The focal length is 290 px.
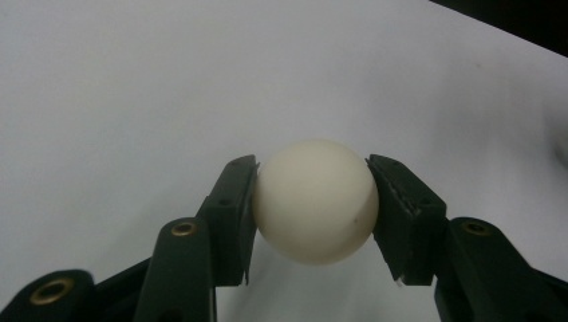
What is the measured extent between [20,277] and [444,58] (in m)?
0.316

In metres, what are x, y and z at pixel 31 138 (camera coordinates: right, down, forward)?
(-0.133, -0.012, 0.152)

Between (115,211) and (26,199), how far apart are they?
0.041 meters

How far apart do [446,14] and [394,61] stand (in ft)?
0.391

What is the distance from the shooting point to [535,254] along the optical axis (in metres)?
0.164

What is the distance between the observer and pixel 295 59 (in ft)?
0.728

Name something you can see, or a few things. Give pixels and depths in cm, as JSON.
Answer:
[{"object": "white table cover", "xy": [134, 81], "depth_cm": 18.5}, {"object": "white ball", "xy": [315, 201], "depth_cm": 7.0}]

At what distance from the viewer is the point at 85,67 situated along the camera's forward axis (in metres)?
0.184

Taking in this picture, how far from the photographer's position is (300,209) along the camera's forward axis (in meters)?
0.071

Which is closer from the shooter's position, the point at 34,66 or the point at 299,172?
the point at 299,172

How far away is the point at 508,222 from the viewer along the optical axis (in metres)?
0.173

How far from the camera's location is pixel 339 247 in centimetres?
7.2

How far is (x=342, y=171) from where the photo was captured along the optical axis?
73mm

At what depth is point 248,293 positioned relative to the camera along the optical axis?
129 mm

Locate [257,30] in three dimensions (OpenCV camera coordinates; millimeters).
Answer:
(-21, -106, 235)

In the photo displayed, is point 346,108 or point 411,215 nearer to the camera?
point 411,215

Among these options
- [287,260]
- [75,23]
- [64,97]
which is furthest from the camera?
[75,23]

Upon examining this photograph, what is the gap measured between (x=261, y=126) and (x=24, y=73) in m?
0.146
